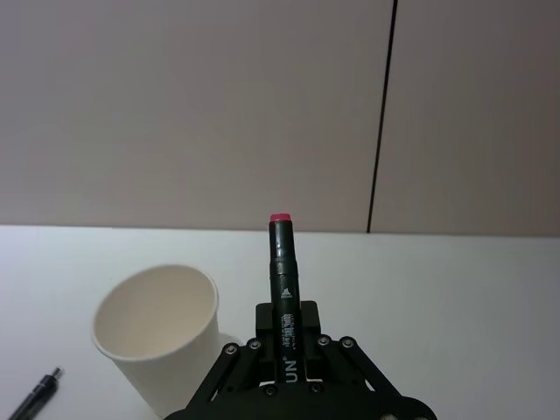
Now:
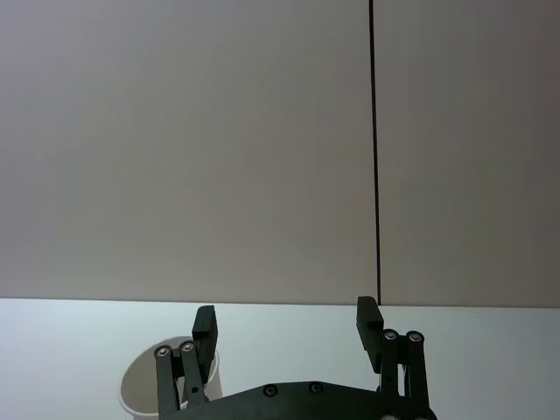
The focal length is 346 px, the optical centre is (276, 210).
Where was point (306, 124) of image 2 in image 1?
out of view
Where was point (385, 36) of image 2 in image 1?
out of view
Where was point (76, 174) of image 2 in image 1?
out of view
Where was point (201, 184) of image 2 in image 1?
[150, 47]
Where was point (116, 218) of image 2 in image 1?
[36, 94]
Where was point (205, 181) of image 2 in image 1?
[155, 44]
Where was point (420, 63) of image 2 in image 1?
out of view
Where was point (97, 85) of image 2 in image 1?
out of view
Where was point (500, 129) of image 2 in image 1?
out of view
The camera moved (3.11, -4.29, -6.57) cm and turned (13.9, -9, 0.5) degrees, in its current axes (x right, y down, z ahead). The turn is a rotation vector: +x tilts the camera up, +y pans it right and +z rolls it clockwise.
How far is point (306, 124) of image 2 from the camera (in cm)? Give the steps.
In image 1: out of view, so can't triangulate
Estimated depth ~ 42.8 cm
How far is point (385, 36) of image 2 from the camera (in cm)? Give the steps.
In image 1: out of view, so can't triangulate
Estimated depth ~ 36.7 cm
